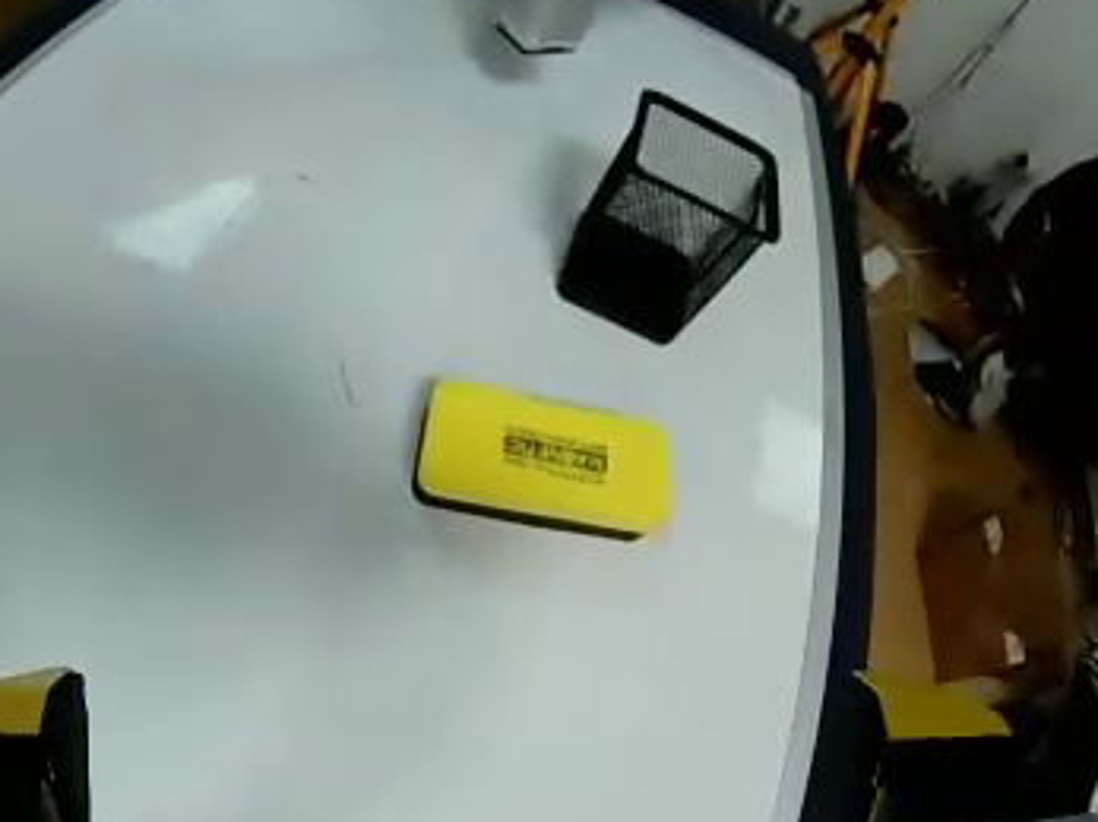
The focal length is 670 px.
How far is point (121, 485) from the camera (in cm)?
24.7
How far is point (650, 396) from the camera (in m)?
0.33
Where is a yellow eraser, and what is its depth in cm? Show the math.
Pixel: (504, 453)
Edge pixels: (423, 438), (669, 486)
Size in the image = sqrt((669 - 423)^2 + (486 - 438)^2) = 251 px
Actual size ≈ 10.8 cm
Distance from the camera = focal length * actual size / size in the image = 670 * 10.8 / 251 = 28.8 cm
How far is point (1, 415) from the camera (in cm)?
24.4
